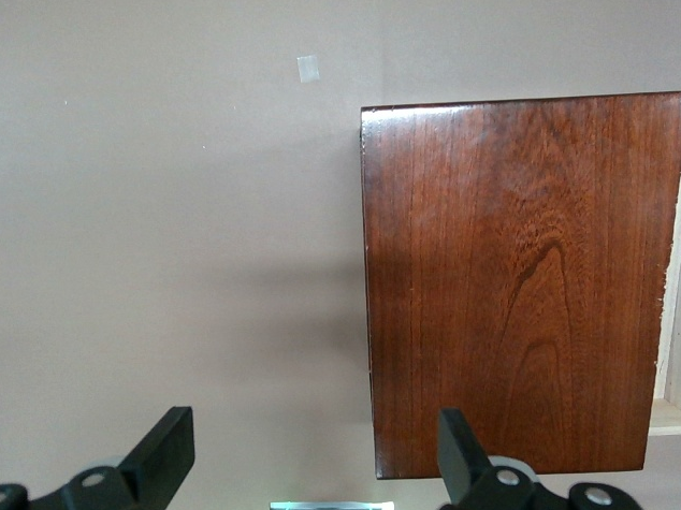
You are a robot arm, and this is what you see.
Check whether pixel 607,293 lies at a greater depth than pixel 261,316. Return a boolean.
false
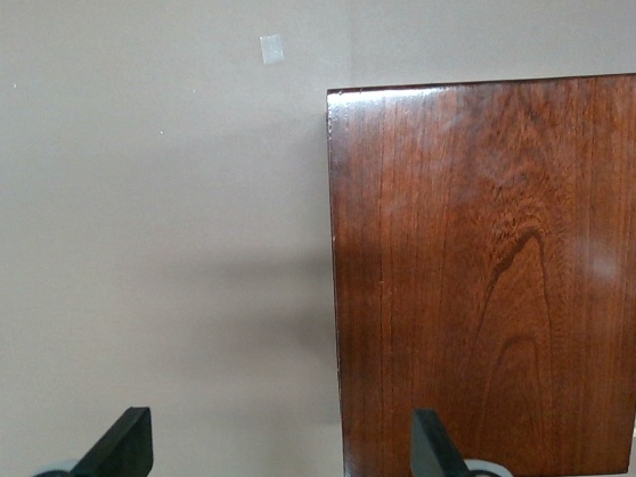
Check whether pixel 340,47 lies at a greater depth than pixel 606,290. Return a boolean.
true
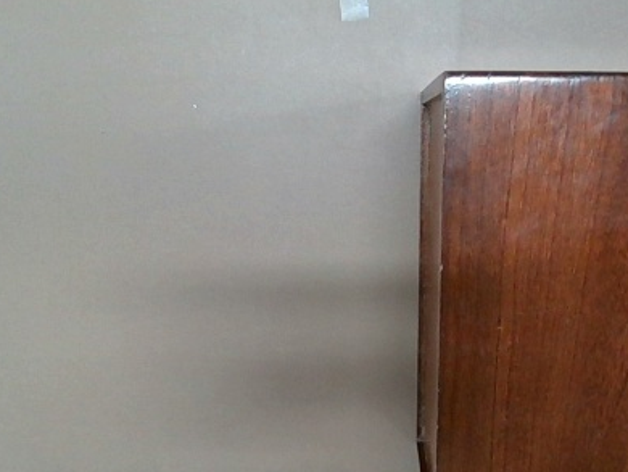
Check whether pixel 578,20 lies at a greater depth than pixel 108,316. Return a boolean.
false
